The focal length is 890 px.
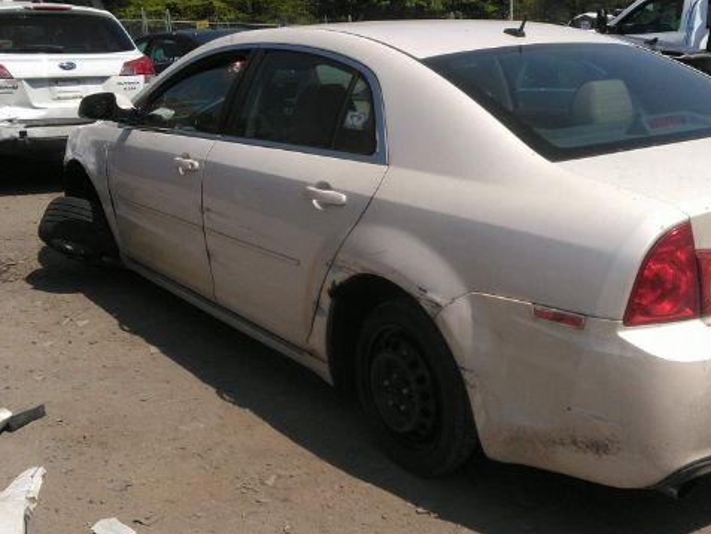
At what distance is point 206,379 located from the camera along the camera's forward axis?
4.34 m

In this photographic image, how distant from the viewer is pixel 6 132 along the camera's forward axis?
820 cm

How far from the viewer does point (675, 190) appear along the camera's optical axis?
2571mm

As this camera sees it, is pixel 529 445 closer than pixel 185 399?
Yes

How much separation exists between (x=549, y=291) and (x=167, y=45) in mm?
12510

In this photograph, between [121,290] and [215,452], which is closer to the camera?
[215,452]

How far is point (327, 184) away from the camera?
344cm

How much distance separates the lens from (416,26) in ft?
13.0

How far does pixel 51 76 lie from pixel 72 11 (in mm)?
929

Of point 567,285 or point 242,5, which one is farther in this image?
point 242,5

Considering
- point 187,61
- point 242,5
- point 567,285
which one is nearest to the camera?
point 567,285

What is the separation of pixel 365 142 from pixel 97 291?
9.82 ft

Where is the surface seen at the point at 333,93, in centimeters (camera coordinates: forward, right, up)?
(365, -9, 71)

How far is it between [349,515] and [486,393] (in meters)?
0.71

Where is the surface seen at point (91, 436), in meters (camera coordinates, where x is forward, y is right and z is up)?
(3.80, -1.10, -0.71)

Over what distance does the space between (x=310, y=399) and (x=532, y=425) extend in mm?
1571

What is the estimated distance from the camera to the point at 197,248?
172 inches

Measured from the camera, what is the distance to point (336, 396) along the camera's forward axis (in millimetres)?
4106

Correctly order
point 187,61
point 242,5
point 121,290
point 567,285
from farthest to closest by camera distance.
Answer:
point 242,5 > point 121,290 > point 187,61 > point 567,285

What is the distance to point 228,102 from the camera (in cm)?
425

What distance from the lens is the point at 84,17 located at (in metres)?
8.92

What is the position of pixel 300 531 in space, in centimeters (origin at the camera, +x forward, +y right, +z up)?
(305, -18, -90)

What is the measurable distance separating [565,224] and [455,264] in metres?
0.42
